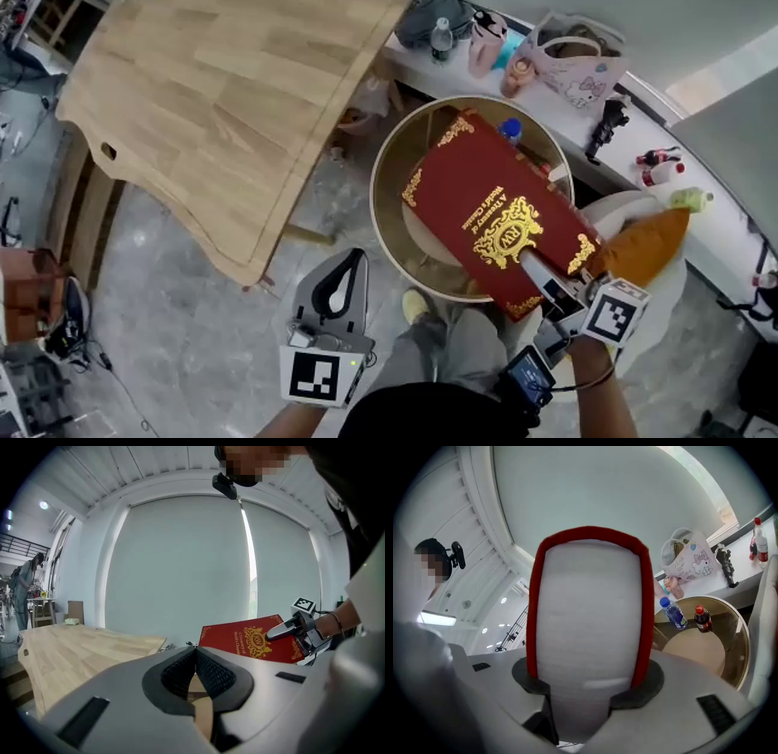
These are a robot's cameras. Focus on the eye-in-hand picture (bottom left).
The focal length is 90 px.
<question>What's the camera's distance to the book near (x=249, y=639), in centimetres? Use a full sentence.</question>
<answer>The book near (x=249, y=639) appears at a camera distance of 20.6 centimetres.</answer>
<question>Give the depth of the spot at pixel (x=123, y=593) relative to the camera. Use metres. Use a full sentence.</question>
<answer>In this image, the depth of the spot at pixel (x=123, y=593) is roughly 0.895 metres.</answer>
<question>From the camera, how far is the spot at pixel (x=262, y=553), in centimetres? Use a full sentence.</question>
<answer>Seen from the camera, the spot at pixel (x=262, y=553) lies at a depth of 85.0 centimetres.</answer>
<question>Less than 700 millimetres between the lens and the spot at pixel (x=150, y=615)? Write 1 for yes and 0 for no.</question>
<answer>0</answer>
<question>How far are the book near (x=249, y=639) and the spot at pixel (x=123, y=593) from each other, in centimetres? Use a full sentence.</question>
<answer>The spot at pixel (x=123, y=593) lies at a distance from the book near (x=249, y=639) of about 117.7 centimetres.</answer>
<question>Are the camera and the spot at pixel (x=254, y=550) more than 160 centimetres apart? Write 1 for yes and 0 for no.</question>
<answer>0</answer>
